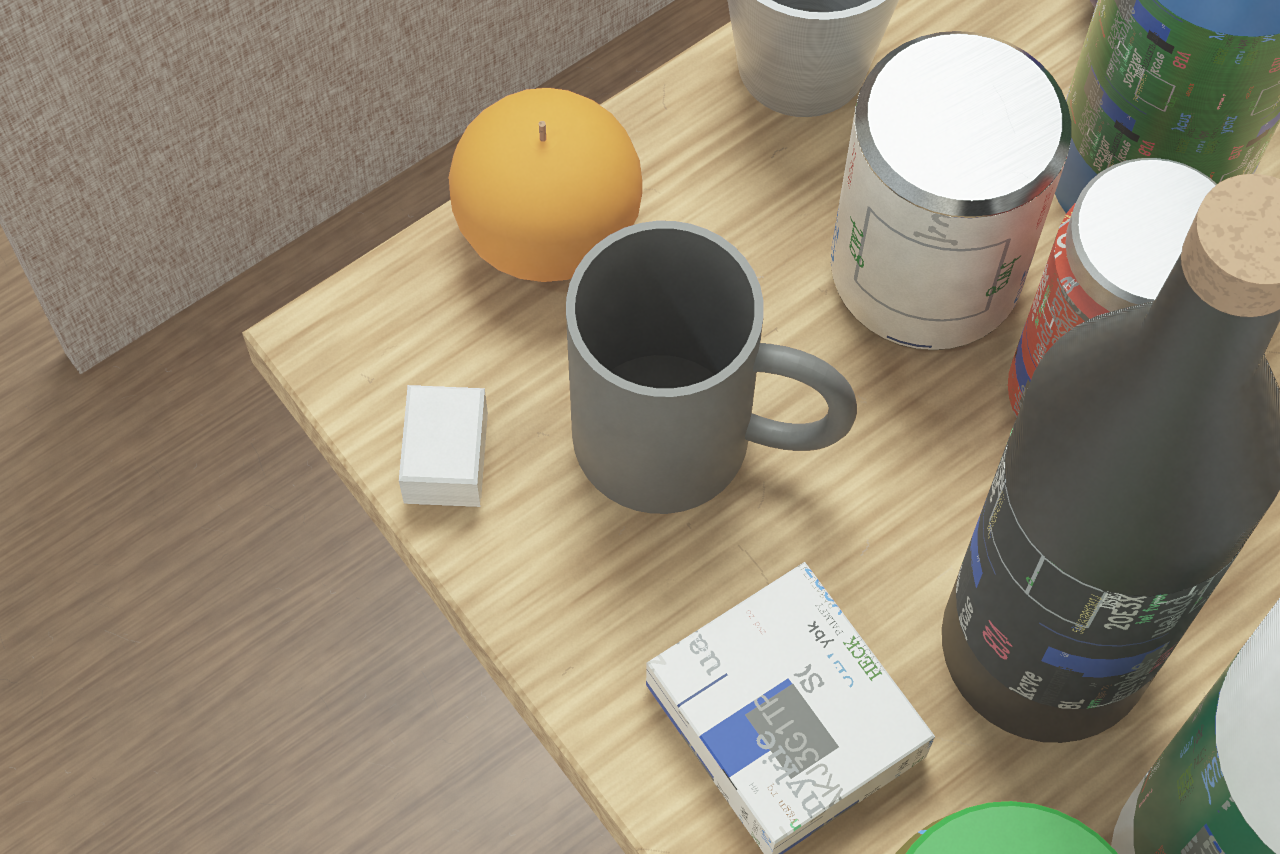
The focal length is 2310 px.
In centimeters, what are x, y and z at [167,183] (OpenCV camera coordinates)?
(-29.5, -15.2, 143.9)

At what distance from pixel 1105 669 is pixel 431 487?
0.813ft

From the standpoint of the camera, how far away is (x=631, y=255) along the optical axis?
789mm

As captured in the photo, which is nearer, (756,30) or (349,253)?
(756,30)

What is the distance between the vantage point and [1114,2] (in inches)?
30.95

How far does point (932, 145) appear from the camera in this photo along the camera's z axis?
2.560 ft

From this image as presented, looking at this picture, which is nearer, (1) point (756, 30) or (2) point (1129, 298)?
(2) point (1129, 298)

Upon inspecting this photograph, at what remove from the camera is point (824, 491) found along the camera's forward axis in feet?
2.780

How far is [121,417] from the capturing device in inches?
60.53

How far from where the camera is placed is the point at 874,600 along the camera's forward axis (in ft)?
2.723

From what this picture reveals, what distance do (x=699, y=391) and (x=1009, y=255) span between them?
5.27 inches

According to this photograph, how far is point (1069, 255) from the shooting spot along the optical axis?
0.754m

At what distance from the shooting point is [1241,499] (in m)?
0.632

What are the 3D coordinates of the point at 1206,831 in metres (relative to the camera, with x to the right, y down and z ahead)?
(0.165, 0.118, 0.672)

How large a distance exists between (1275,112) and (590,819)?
75.5cm

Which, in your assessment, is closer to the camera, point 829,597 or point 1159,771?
point 1159,771

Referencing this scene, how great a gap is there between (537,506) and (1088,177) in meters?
0.240
